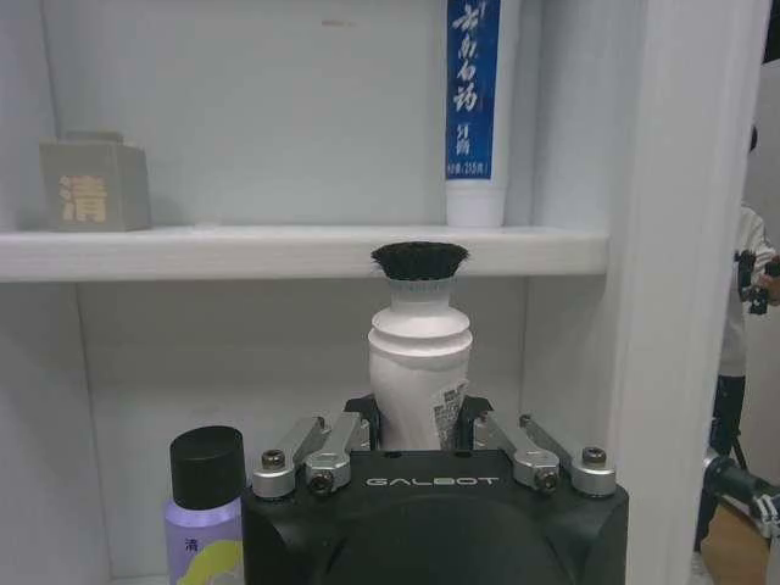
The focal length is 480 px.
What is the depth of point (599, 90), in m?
0.21
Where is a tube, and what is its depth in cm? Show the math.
Pixel: (483, 27)
Opposite edges: (446, 112), (510, 113)
Apparent size = sqrt((510 - 446)^2 + (113 - 112)^2) = 64 px
Real size: about 3.4 cm
Depth = focal length * real size / apparent size = 480 * 3.4 / 64 = 25.5 cm
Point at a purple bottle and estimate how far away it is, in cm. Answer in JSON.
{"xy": [207, 456], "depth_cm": 22.1}
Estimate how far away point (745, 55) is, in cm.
17.4
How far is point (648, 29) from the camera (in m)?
0.17
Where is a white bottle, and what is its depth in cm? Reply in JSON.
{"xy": [421, 338], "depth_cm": 16.3}
